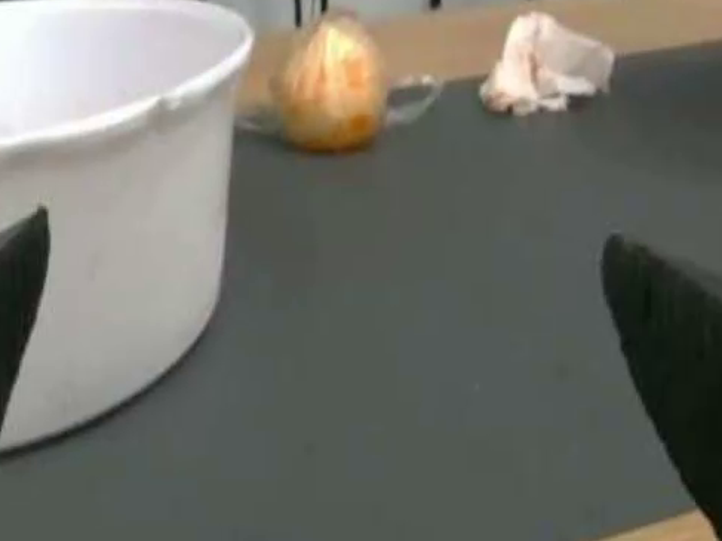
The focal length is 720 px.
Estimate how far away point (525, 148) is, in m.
0.463
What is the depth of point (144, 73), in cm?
38.5
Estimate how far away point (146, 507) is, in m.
0.235
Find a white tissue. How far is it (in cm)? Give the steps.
Position in the image: (547, 65)
Opposite edges: (532, 112), (571, 32)
Apparent size = sqrt((571 - 532)^2 + (112 - 32)^2) = 89 px
True size ≈ 6.8 cm
Distance from the camera = focal length * true size / apparent size = 720 * 6.8 / 89 = 55.0 cm
